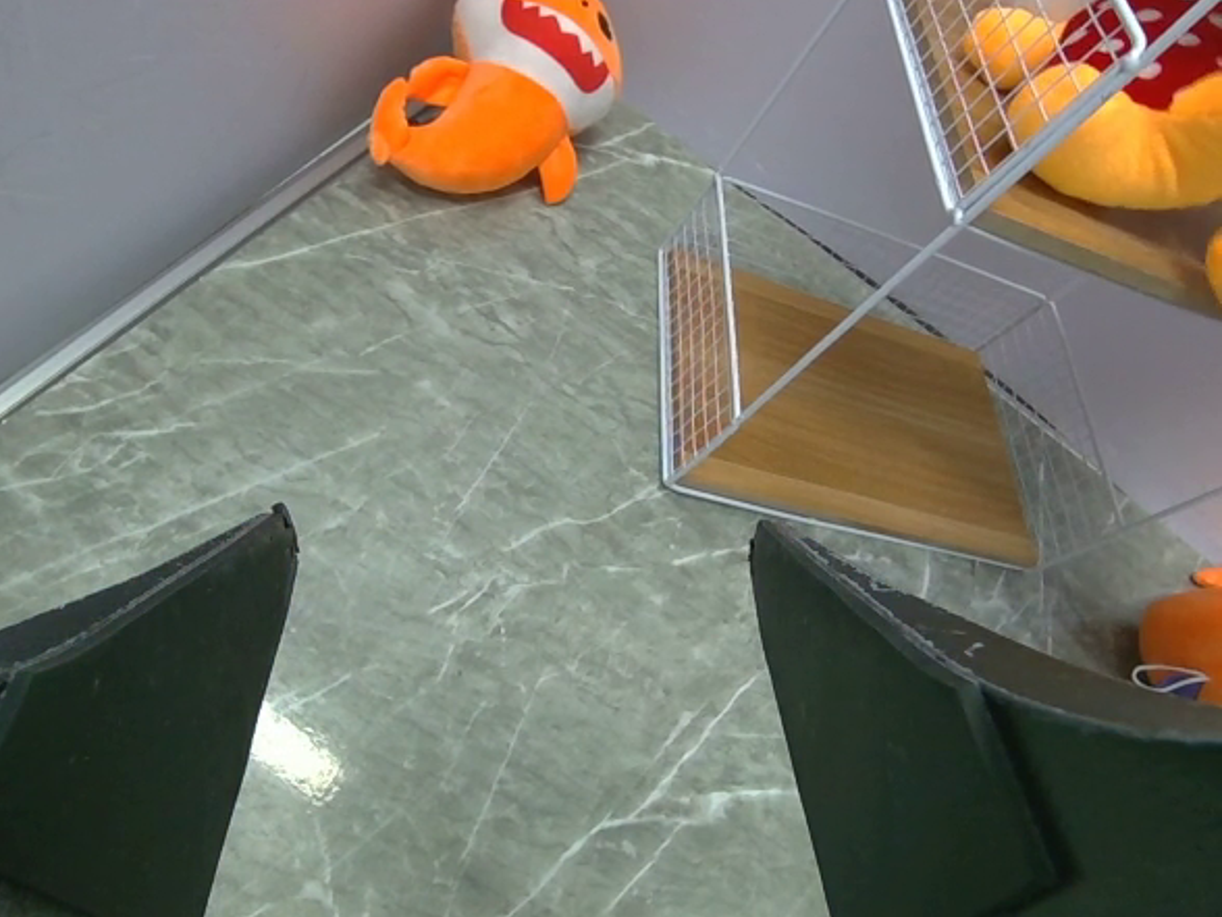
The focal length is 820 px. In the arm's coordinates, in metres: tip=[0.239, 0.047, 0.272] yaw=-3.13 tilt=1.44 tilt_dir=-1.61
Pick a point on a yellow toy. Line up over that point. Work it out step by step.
Yellow toy: pixel (1146, 152)
Where the gripper would land: (307, 763)
Error right in the picture ≈ 0.232 m
Error up in the picture ≈ 0.191 m
Picture right, in the arm's axes = (cos(yaw), sin(yaw)) = (cos(-3.13), sin(-3.13)) = (-1.000, -0.012)
Picture up, in the arm's axes = (-sin(yaw), cos(yaw)) = (0.012, -1.000)
Move = error right * picture right + error up * picture up = 0.232 * (-1.000, -0.012) + 0.191 * (0.012, -1.000) = (-0.230, -0.194) m
New position = tip + move = (0.239, 0.047) + (-0.230, -0.194) = (0.009, -0.147) m
Distance to move = sqrt((-0.230)^2 + (-0.194)^2) = 0.301 m
Lined up before moving (within 0.02 m)? 0.301 >= 0.02, so no
